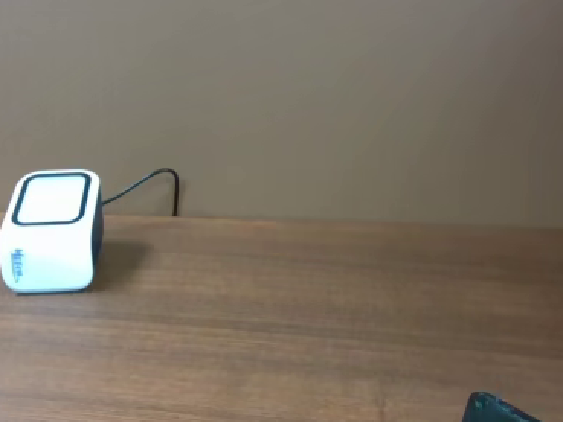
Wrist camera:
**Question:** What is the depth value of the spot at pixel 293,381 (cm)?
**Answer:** About 36.6cm from the camera.

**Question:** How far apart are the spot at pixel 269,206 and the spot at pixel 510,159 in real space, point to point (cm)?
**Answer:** ~28.4cm

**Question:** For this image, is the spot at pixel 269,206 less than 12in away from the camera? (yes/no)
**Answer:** No

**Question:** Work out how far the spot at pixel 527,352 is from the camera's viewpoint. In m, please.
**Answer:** That's 0.410m.

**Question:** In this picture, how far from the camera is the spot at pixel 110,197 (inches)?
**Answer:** Roughly 24.7in.

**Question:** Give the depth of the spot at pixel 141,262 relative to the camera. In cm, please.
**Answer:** That's 52.0cm.

